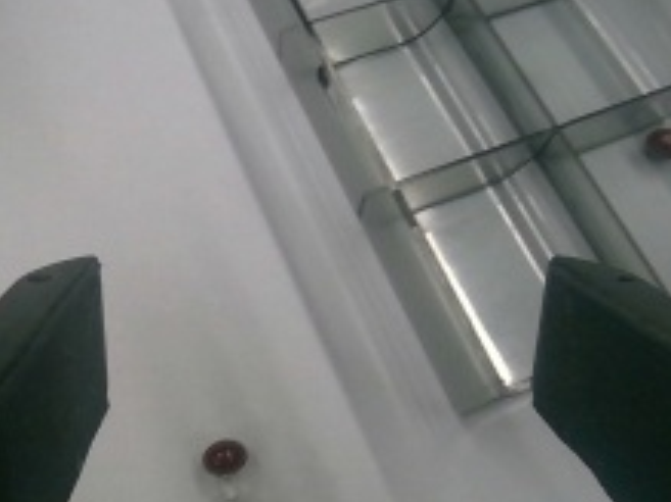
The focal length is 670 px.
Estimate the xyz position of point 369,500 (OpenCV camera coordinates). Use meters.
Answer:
(0.008, 0.065, 0.174)

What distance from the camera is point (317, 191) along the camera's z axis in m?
0.208

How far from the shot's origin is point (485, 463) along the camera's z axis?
183 millimetres

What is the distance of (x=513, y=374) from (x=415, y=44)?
11.4 centimetres

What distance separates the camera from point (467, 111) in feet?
0.732

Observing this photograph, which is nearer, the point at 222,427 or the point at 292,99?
the point at 222,427

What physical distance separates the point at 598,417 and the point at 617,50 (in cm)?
19.0

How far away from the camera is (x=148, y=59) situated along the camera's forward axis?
219 mm

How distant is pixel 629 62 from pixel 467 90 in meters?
0.060

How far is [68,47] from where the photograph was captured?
216 millimetres

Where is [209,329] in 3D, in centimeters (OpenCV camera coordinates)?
(-3.6, 2.2, 18.5)

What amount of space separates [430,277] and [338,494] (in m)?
0.061

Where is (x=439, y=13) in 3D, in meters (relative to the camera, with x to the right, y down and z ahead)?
(0.034, -0.079, 0.227)

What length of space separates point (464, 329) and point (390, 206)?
35mm

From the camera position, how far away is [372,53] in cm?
23.0

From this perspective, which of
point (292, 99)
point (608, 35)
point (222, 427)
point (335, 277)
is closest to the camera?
point (222, 427)

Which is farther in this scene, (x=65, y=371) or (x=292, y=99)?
(x=292, y=99)

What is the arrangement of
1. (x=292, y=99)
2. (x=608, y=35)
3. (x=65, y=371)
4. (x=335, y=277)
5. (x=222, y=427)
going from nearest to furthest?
(x=65, y=371) < (x=222, y=427) < (x=335, y=277) < (x=292, y=99) < (x=608, y=35)

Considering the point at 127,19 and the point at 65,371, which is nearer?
the point at 65,371

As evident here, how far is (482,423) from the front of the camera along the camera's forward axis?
0.614 feet

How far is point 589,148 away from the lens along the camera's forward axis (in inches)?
8.80

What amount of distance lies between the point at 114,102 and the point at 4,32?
0.160 feet

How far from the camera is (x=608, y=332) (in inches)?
3.34
